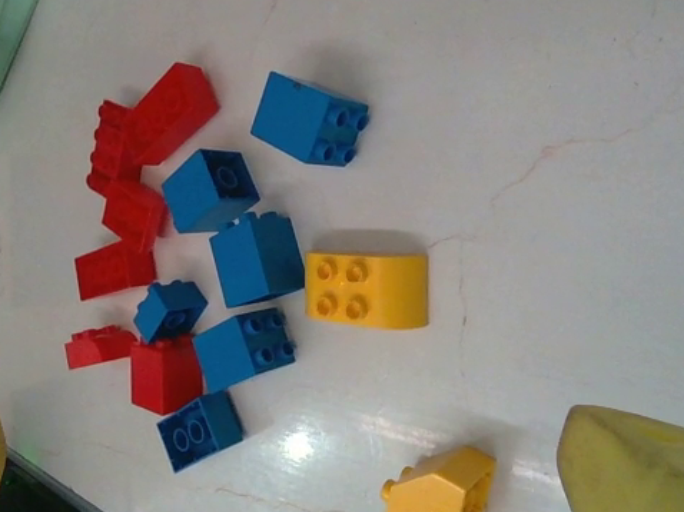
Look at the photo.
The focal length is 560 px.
Q: If the gripper swept sideways toward the small sloped yellow brick near (x=441, y=498), which of its sides, left or right, would the gripper reach first, as seen from the camera?
A) left
B) right
A: A
Q: If y increases upward from the bottom of the image, is the y of the rounded yellow brick near (x=365, y=289) minus the y of the small sloped yellow brick near (x=441, y=498) negative or positive?
A) negative
B) positive
A: B
Q: To bring the small sloped yellow brick near (x=441, y=498) and the gripper together by moving only the gripper, which way should it go in the camera view: right or left?
A) right
B) left
A: A
Q: If the robot collected items in top-down order as shown in the photo, which of the small sloped yellow brick near (x=441, y=498) or the rounded yellow brick near (x=365, y=289) would be collected later?
A) the rounded yellow brick
B) the small sloped yellow brick
A: B
